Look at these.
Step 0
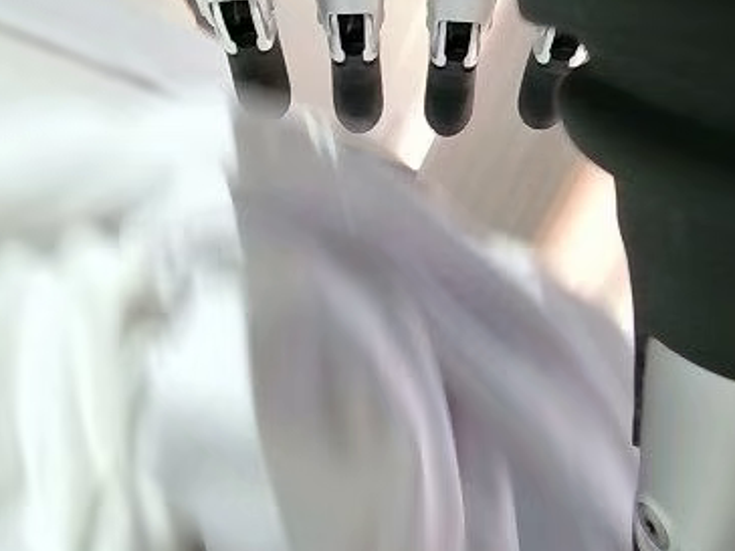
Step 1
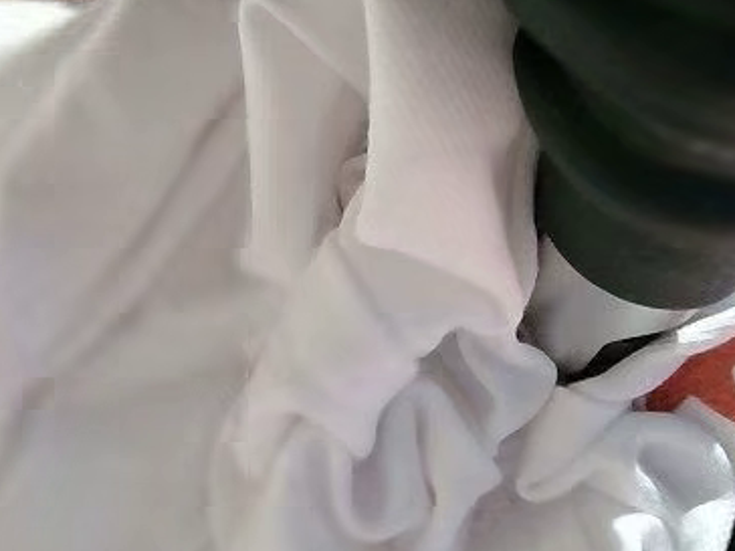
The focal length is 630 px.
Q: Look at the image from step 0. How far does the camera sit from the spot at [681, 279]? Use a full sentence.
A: The spot at [681, 279] has a depth from the camera of 6.2 cm.
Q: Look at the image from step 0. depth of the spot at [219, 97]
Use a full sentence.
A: Along the camera's viewing axis, the spot at [219, 97] is 15.6 cm out.
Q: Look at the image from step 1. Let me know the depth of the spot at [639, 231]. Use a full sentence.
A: The camera sees the spot at [639, 231] at a depth of 6.9 cm.
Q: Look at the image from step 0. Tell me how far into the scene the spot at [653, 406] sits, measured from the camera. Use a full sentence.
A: The spot at [653, 406] lies at roughly 7.5 cm from the camera.
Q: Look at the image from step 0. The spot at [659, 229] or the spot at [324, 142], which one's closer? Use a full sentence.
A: The spot at [324, 142] and the spot at [659, 229] differ in depth, and the closer of them is the spot at [659, 229].
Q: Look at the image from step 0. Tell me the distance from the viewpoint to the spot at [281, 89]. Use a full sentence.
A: From the lens, the spot at [281, 89] is about 14.9 cm away.
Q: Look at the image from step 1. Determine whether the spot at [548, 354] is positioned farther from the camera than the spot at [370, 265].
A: Yes
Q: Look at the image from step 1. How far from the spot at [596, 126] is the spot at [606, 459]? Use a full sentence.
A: A straight line from the spot at [606, 459] to the spot at [596, 126] would be 6.2 cm long.
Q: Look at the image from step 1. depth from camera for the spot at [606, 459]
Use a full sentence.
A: Relative to the camera, the spot at [606, 459] sits at a depth of 10.2 cm.
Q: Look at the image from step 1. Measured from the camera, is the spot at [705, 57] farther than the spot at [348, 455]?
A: No
